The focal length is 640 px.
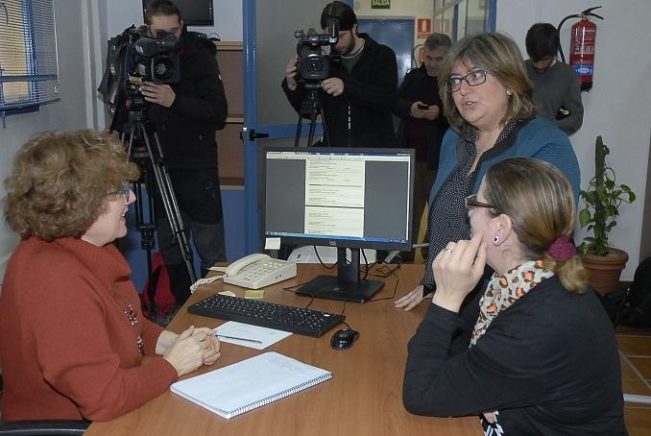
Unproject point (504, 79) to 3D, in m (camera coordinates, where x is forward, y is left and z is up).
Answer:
(1.91, -0.53, 0.41)

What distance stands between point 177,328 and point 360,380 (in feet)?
1.93

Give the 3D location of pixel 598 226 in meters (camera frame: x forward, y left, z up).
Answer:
(4.10, -1.74, -0.05)

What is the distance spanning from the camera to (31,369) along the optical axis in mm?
1374

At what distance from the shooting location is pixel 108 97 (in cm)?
316

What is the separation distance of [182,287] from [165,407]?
2268 millimetres

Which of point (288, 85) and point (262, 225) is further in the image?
point (288, 85)

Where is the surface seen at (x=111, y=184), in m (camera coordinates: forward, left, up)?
(1.44, 0.48, 0.07)

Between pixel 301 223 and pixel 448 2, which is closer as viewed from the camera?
pixel 301 223

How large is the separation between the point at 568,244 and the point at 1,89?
2.27 metres

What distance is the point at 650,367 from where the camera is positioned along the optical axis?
328cm

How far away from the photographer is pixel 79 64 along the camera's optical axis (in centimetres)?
371

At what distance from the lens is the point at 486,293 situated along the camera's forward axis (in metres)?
1.46

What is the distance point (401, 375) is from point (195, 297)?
0.81m

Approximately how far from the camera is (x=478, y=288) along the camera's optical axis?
5.98 feet

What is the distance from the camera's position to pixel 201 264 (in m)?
3.68

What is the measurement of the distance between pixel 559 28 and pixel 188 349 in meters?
3.65

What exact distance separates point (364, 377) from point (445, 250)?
336mm

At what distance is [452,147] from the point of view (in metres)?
2.13

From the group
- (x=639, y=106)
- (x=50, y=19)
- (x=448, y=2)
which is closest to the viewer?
(x=50, y=19)

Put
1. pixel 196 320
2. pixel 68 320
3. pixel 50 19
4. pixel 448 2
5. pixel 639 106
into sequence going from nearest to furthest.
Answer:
pixel 68 320
pixel 196 320
pixel 50 19
pixel 639 106
pixel 448 2

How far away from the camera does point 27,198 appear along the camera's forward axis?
1.36m
